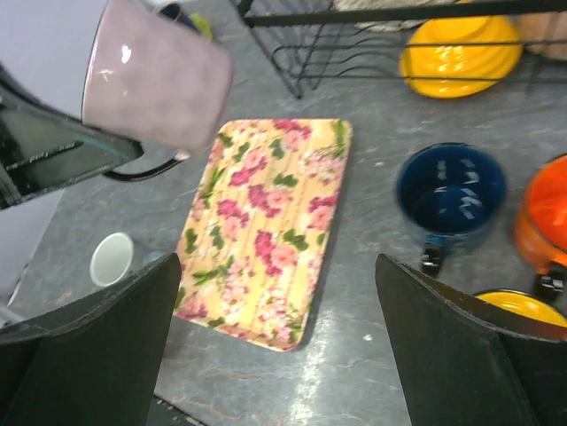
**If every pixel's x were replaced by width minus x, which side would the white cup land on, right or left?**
Right

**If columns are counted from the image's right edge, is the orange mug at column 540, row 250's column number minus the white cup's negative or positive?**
Negative

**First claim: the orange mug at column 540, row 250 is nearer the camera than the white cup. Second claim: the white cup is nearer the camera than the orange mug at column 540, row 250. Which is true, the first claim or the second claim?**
The first claim

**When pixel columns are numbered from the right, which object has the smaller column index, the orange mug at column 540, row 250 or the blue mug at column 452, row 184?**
The orange mug

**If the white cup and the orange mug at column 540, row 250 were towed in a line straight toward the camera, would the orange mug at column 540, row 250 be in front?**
Yes

